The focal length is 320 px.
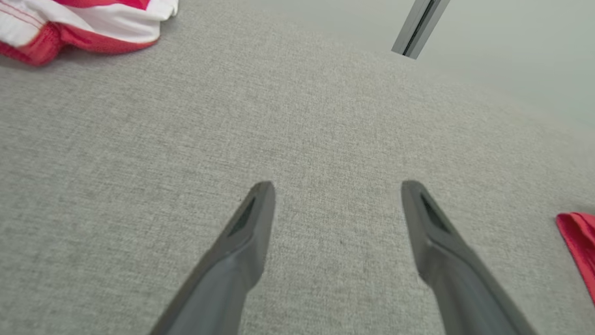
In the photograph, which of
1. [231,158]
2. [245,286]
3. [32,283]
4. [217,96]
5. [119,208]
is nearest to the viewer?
[245,286]

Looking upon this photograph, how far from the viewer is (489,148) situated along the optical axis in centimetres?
25.7

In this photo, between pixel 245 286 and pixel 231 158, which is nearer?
pixel 245 286

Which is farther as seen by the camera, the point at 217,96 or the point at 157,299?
the point at 217,96

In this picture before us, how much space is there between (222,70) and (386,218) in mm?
155

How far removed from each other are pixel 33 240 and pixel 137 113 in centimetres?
8.1

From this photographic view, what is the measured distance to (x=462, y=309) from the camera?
61 mm

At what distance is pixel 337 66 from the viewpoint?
0.290 m

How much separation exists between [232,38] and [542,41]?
0.784 m

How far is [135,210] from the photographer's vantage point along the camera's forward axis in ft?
0.486

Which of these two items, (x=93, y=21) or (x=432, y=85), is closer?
(x=93, y=21)

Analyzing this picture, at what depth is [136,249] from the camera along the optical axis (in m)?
0.137

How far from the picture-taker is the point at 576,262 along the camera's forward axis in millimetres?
185

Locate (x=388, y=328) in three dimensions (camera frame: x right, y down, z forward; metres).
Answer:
(0.040, 0.072, 0.137)

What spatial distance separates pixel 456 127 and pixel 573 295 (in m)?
0.154

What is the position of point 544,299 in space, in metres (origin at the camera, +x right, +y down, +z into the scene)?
(0.143, 0.077, 0.163)

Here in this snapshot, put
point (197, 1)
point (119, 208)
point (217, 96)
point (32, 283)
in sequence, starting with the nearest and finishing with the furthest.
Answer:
1. point (32, 283)
2. point (119, 208)
3. point (217, 96)
4. point (197, 1)

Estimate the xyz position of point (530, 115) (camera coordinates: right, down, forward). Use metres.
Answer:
(0.289, -0.066, 0.356)

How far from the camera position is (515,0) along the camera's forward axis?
63.7 cm

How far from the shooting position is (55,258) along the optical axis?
0.129 m

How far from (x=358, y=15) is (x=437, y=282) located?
741 millimetres

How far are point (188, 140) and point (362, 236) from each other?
107mm

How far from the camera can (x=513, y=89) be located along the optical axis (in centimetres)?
76.3
